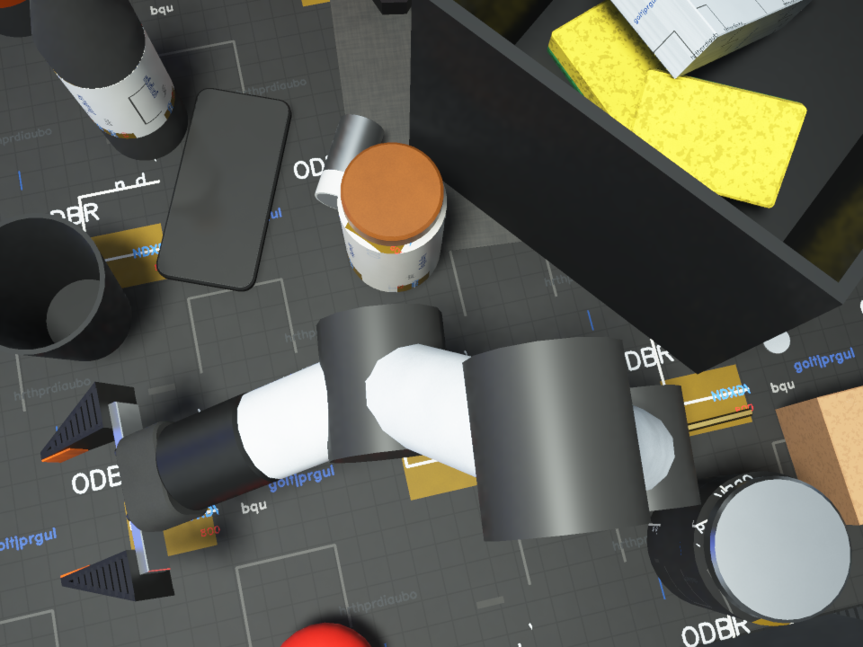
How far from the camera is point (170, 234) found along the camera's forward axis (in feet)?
2.138

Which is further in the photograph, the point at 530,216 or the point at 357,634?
the point at 530,216

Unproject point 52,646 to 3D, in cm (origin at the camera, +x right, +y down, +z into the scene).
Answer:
(-24.6, 21.0, 60.1)

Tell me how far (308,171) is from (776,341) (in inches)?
14.04

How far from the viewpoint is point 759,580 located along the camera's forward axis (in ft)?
1.635

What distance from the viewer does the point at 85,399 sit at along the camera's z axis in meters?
0.496

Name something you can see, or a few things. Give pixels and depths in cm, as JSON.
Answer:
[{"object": "sponge", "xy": [720, 133], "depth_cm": 61.0}]

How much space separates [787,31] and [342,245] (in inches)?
14.82

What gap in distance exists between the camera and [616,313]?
2.159ft

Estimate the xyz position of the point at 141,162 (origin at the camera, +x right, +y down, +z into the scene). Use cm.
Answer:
(-21.0, -11.7, 67.1)

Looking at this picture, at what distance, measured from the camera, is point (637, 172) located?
1.520ft

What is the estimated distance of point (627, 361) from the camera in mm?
651

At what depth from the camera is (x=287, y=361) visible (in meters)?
0.644

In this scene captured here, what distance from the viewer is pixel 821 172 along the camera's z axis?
0.681 m

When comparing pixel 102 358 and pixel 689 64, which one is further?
pixel 102 358

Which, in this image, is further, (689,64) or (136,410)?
(689,64)

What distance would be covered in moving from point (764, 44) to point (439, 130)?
28.2 centimetres

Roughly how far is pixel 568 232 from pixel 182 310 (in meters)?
0.273
